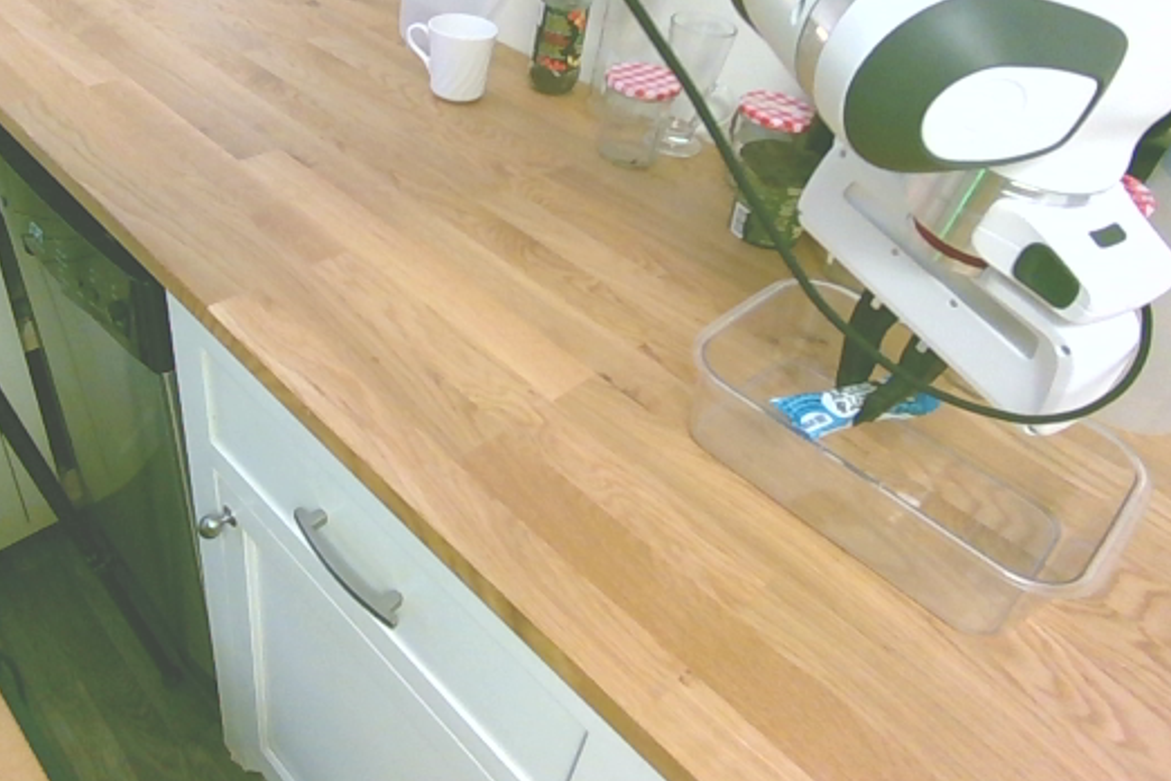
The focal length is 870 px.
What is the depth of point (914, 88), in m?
0.340
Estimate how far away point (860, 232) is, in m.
0.525
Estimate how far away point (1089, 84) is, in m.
0.340
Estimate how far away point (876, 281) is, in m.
0.523
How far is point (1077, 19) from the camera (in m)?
0.330
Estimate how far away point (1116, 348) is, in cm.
41.5
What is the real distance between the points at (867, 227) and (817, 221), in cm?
3.9
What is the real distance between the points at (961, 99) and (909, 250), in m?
0.173
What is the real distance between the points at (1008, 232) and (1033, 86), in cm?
10.1
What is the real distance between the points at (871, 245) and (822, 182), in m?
0.051
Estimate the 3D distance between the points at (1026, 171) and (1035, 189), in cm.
1.0
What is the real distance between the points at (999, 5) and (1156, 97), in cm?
10.4
